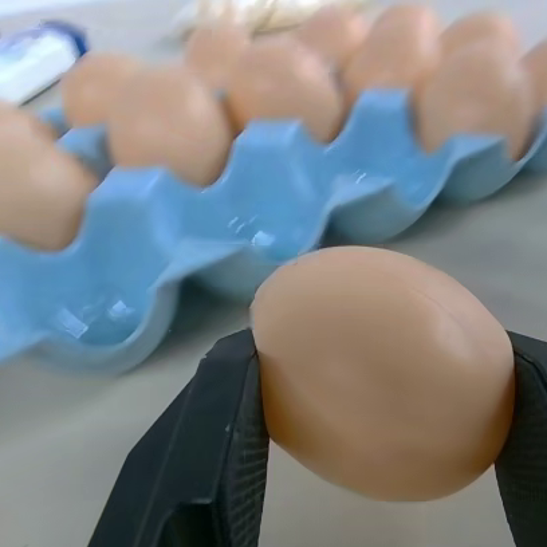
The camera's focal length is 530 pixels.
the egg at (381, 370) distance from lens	7.8 centimetres.
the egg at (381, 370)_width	3.9 centimetres.
